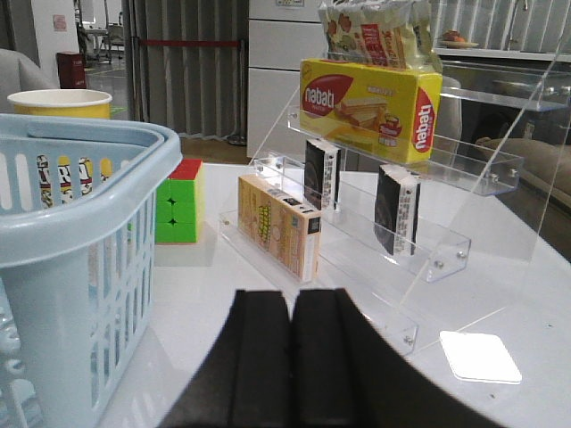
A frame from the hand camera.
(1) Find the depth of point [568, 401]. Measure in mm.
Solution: It's about 365 mm away.
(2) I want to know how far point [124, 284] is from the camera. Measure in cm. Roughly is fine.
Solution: I'd say 32 cm.
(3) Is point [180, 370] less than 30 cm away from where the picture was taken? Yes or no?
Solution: no
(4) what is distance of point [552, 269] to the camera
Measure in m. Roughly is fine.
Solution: 0.57 m, roughly.
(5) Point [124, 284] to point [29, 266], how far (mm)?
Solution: I get 112 mm.
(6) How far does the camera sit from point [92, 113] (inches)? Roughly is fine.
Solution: About 21 in from the camera.
